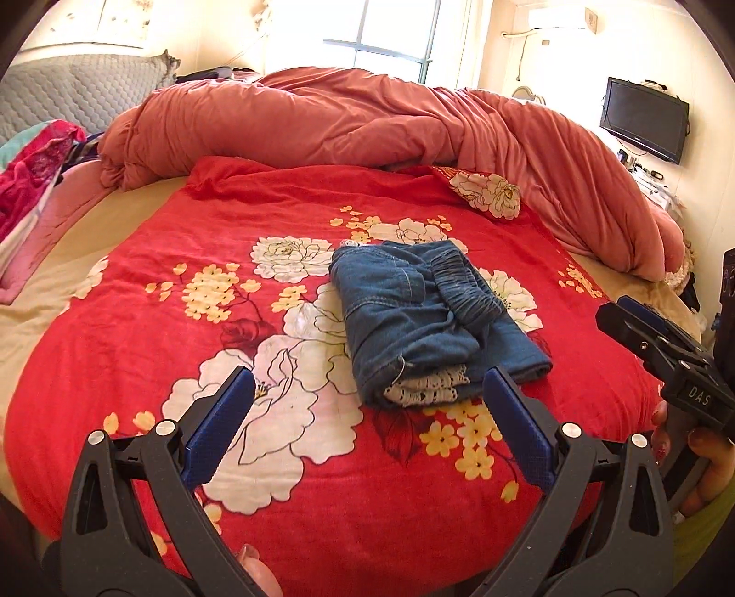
What depth would a depth sensor at the camera report for the red floral blanket at pixel (138, 331)? Answer: 20.4 cm.
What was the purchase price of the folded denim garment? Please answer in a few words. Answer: The photo cannot show that.
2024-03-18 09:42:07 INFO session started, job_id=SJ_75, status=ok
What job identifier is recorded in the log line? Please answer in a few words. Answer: SJ_75
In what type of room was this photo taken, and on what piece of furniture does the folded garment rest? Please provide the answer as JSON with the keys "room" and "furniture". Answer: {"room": "bedroom", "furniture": "bed"}
Determine whether the point at (342, 455) is positioned at a distance of less than 12 cm from the camera. True or false? Answer: False.
How much more distant than the point at (304, 456) is the point at (418, 402)? Answer: 3.9 cm.
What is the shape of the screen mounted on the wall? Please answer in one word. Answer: Rectangular
